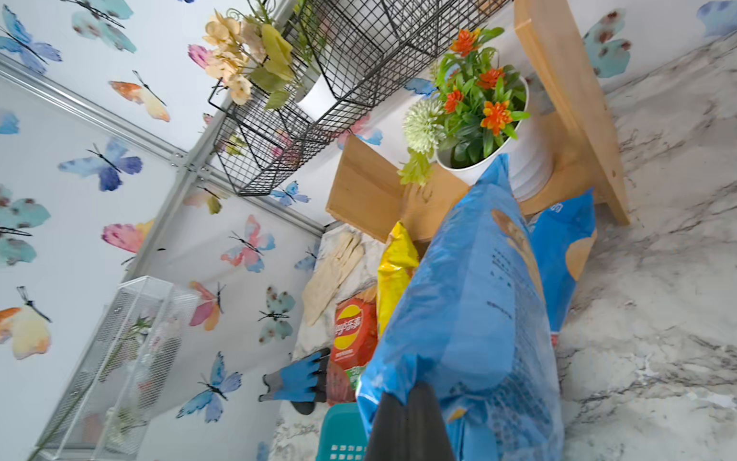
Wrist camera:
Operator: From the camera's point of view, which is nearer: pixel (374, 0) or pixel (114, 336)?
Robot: Pixel (374, 0)
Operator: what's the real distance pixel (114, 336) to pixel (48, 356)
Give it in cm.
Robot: 10.8 centimeters
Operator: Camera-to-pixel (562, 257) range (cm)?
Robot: 29.9 centimeters
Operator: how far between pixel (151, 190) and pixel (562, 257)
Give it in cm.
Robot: 88.4 centimeters
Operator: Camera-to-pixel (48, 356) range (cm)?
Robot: 65.8 centimeters
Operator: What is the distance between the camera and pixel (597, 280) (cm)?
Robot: 37.3 centimeters
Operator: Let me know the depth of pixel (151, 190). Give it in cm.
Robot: 82.0 centimeters
